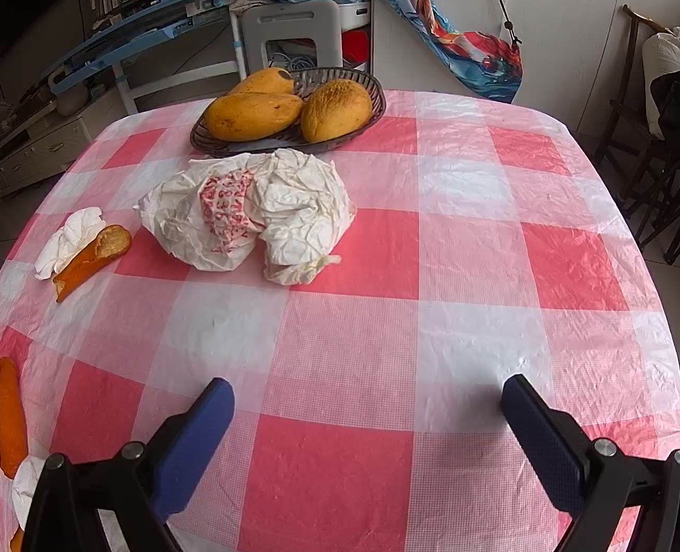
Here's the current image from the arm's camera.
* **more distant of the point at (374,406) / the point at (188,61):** point at (188,61)
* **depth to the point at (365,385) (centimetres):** 10.9
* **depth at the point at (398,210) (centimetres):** 16.0
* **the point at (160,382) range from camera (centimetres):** 11.4
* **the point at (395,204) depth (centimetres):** 16.2
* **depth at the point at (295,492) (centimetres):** 8.8
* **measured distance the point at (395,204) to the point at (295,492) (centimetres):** 13.8
